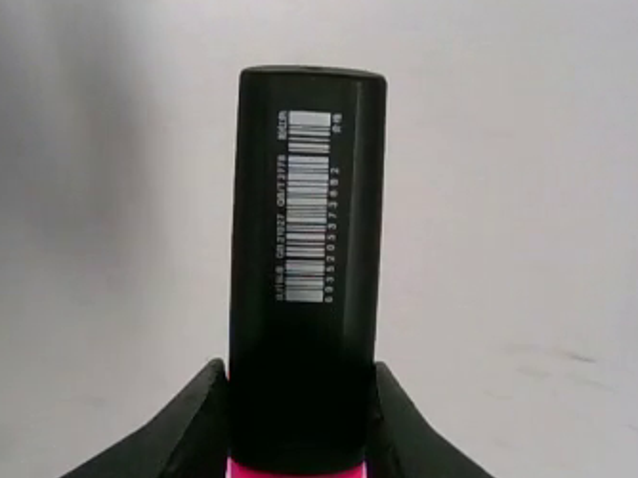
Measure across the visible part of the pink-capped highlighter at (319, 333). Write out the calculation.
Physical span ~ 2.6 cm
Edges: (229, 330), (374, 335)
Span in the image = sqrt((374 - 229)**2 + (335 - 330)**2) = 145 px
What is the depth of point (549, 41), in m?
0.29
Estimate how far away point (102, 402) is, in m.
0.32
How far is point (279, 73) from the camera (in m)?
0.12
